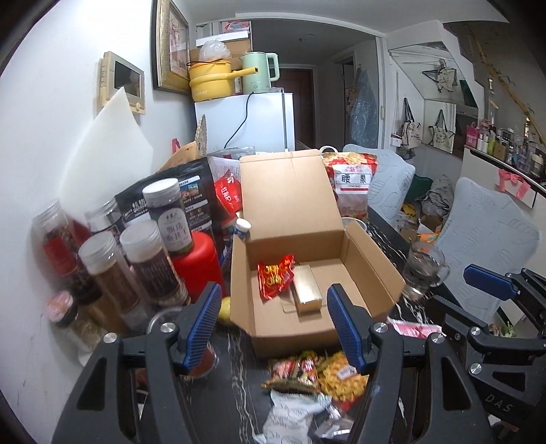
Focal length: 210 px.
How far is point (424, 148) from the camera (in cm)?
179.6
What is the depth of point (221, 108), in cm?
91.1
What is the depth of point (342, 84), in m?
2.492
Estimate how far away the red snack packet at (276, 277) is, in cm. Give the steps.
True size ≈ 7.9 cm
Endpoints: (258, 282), (293, 273)
Apparent size = √((293 − 258)² + (282 − 273)²) = 36 px
Depth = focal length × true size ÷ apparent size = 210 × 7.9 ÷ 36 = 46.1 cm
